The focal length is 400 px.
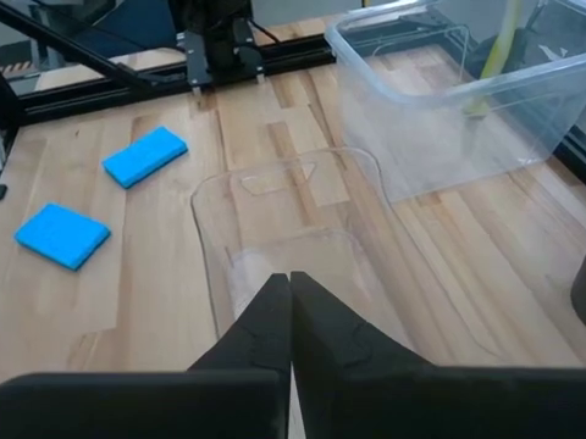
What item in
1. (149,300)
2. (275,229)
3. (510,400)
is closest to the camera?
(510,400)

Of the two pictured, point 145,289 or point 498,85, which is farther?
point 145,289

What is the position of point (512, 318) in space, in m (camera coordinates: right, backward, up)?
(0.194, -0.371, -0.089)

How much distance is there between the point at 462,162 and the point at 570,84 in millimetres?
113

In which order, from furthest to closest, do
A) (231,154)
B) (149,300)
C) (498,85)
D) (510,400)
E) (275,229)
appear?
(231,154) > (275,229) > (149,300) > (498,85) > (510,400)

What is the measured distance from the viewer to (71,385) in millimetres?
32

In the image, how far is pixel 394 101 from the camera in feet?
1.134

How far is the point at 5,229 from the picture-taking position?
1.535 feet

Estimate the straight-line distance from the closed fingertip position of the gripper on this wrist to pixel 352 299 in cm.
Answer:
29.0

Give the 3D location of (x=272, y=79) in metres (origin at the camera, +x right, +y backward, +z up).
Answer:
(-0.035, -0.656, 0.232)

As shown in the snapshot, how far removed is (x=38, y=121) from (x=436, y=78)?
63.9 cm

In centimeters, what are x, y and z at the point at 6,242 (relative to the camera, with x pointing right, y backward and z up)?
(-35.6, -45.4, -2.8)

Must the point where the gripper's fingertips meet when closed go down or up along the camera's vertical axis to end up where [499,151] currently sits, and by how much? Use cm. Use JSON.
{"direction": "up", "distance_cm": 9.3}

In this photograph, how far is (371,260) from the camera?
16.39 inches

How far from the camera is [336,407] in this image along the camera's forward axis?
0.065 metres

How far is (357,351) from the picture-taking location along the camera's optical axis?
0.065 m

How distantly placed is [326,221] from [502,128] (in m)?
0.200

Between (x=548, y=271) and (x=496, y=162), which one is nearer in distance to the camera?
(x=548, y=271)

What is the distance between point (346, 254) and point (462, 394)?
38.7 centimetres

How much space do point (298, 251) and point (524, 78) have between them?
25.6 cm

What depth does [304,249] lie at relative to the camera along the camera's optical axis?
1.406 feet

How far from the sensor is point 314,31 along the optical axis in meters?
0.746

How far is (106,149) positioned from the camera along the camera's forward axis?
1.841 ft

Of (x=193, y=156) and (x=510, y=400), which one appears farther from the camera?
(x=193, y=156)

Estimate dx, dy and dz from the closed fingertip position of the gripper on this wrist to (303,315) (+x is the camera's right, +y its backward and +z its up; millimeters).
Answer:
(3, 29, 0)

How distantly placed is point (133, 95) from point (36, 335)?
0.415 meters

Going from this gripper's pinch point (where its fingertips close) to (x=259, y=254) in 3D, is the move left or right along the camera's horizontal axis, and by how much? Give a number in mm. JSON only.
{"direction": "left", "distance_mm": 36}
